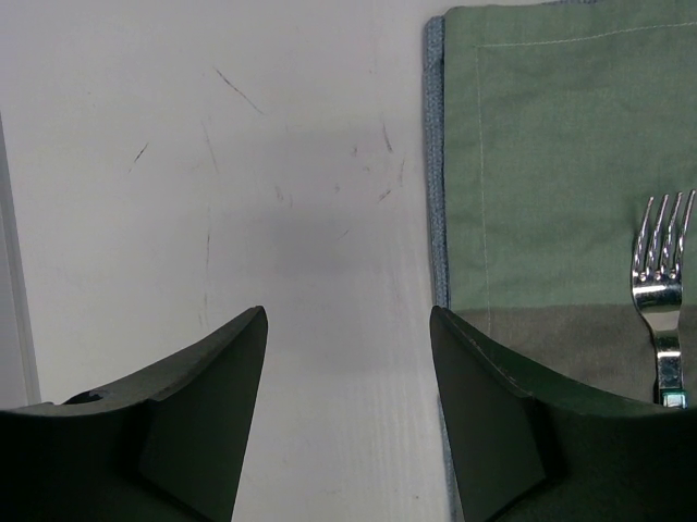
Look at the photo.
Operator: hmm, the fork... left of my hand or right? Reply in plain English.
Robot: With the gripper as reference, the fork sits to the right.
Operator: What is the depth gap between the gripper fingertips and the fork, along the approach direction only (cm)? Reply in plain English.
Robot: Along the tool axis, the fork sits beyond the tool tip by 5.7cm.
